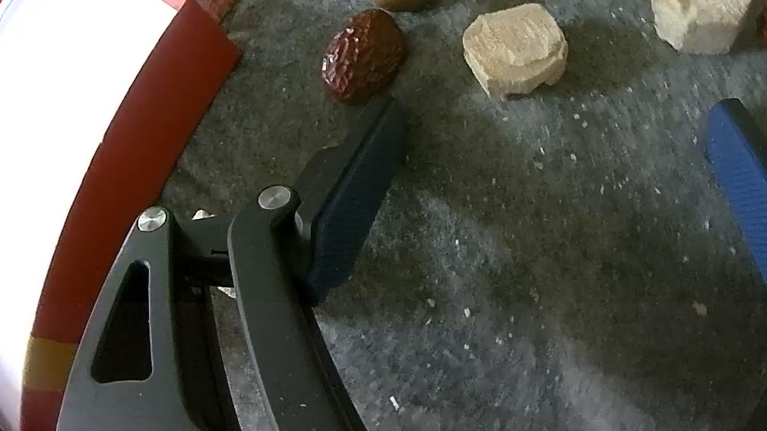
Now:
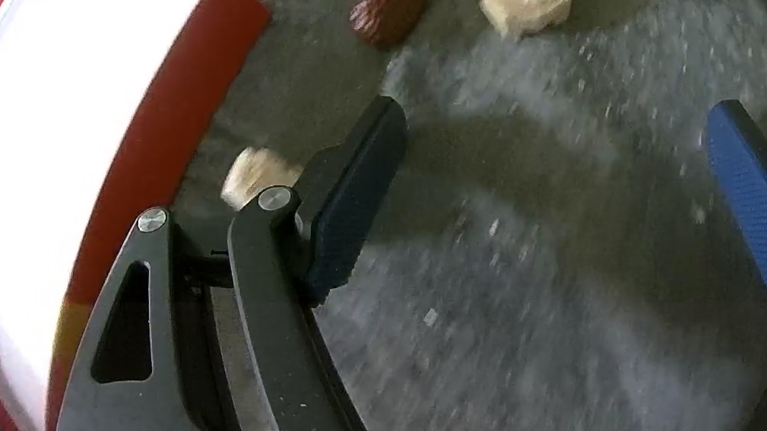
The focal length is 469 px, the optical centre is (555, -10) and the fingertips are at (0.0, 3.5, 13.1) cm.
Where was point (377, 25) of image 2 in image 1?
[349, 80]
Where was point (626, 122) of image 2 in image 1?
[624, 201]
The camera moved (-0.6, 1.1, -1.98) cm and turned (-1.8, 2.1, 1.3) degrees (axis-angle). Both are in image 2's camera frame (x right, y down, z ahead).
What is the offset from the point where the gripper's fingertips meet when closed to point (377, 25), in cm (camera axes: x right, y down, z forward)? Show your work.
Same point in image 1: (349, 80)
Lens distortion: too large to triangulate
Depth by eye ≈ 13.4 cm
Right of the camera ≈ -5.4 cm
Down from the camera ≈ 1.1 cm
Offset = (right, down, depth) − fingertips = (-5.4, 1.1, 13.4) − (0.0, 3.5, 13.1) = (-5.4, -2.4, 0.3) cm
Is that point where the fingertips would close? no
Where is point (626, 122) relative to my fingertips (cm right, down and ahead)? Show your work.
Same point in image 1: (624, 201)
Lens distortion: too large to triangulate
Depth by eye ≈ 12.9 cm
Right of the camera ≈ 2.0 cm
Down from the camera ≈ 3.8 cm
Offset = (right, down, depth) − fingertips = (2.0, 3.8, 12.9) − (0.0, 3.5, 13.1) = (2.0, 0.3, -0.2) cm
Is that point where the fingertips would close? maybe
